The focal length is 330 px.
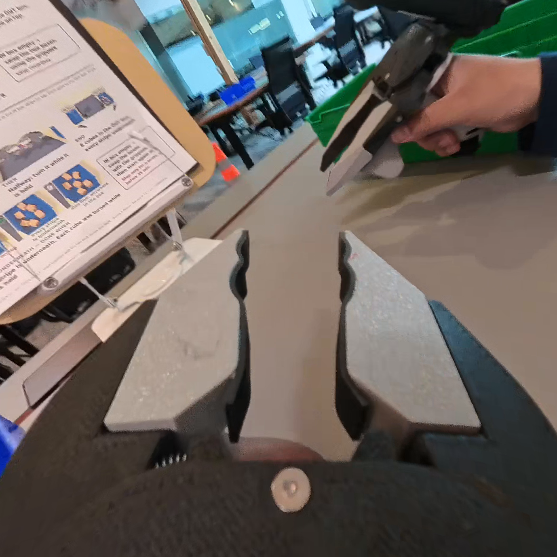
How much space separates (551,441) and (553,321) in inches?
7.21

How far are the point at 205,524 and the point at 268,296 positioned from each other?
32.2 cm

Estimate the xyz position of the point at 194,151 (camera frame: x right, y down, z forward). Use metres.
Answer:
(-0.115, -0.178, 0.450)

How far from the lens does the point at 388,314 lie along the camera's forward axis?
0.287 feet

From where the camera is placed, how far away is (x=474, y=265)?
0.840 feet

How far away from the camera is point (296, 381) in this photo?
0.868ft

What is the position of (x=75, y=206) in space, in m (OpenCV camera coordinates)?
(-0.230, -0.084, 0.381)

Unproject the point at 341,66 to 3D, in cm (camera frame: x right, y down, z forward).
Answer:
(70.9, -236.7, 345.3)

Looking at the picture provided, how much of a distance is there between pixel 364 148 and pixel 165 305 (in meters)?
0.249

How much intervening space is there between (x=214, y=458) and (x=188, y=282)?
55 millimetres

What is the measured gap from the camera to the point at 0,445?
300mm

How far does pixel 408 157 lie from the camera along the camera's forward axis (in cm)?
42.4

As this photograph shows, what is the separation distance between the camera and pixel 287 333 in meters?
0.311

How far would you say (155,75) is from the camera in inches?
17.04

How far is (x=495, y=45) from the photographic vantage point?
42.3cm

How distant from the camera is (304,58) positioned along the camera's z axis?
356.8 centimetres

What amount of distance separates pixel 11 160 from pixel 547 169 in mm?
547
